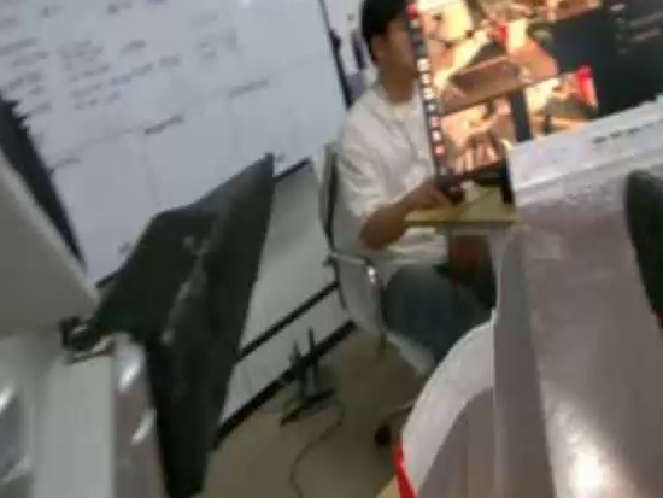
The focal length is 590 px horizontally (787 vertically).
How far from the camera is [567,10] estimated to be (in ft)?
4.277

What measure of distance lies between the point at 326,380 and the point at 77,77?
5.388 feet

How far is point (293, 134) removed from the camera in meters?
3.176

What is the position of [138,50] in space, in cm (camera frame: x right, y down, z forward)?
(-85.1, -67.1, 270.4)

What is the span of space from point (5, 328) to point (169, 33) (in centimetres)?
152.4

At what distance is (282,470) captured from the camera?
2702mm

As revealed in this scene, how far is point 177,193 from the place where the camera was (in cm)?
277.0

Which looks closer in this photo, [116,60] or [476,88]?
[476,88]

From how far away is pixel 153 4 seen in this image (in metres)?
2.735

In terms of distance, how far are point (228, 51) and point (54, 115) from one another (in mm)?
818

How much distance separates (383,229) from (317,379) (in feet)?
4.850

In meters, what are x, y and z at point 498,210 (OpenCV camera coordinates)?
(0.442, -0.075, 1.494)

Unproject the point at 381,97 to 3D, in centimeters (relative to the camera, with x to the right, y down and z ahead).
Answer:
(18.9, -41.2, 209.5)

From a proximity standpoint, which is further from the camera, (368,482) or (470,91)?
(368,482)

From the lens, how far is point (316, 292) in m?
3.360

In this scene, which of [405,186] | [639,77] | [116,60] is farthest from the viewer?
[116,60]

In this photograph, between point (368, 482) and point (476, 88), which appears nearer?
point (476, 88)

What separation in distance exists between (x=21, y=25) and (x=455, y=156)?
1.932m

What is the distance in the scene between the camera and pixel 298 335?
3.267 metres

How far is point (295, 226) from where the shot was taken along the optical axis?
331.6cm

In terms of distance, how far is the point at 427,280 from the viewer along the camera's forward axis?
189.5 centimetres

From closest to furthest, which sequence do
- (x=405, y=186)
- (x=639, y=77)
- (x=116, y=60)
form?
(x=639, y=77), (x=405, y=186), (x=116, y=60)

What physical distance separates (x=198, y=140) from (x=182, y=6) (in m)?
0.475
